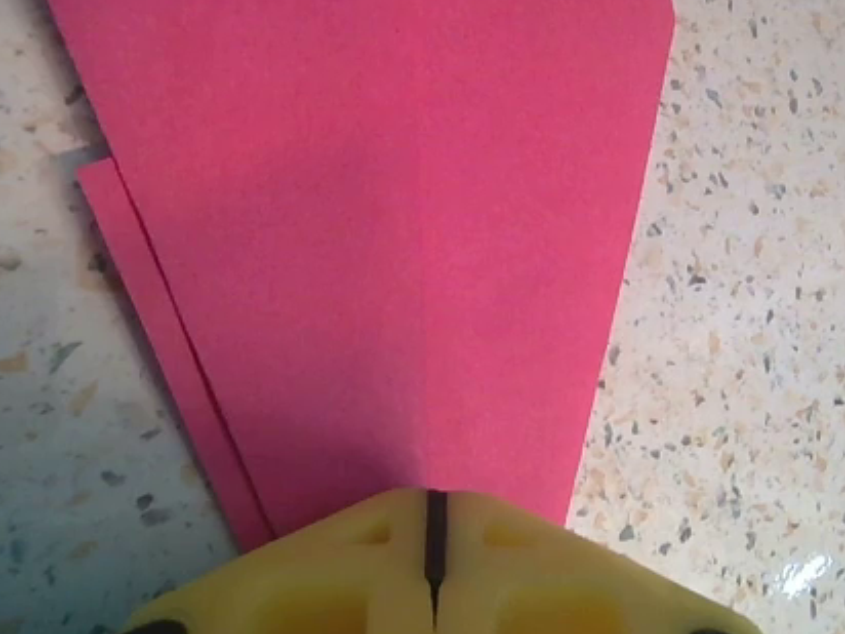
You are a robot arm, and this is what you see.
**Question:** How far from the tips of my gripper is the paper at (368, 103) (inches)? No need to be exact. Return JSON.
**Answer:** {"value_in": 2}

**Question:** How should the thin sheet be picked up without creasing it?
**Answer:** Gently pinch it by one edge.

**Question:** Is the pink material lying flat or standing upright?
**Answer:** It is lying flat on the speckled surface.

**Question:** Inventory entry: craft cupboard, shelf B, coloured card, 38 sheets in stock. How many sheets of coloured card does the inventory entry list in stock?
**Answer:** The entry lists 38 sheets in stock.

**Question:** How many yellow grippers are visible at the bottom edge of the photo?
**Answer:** One

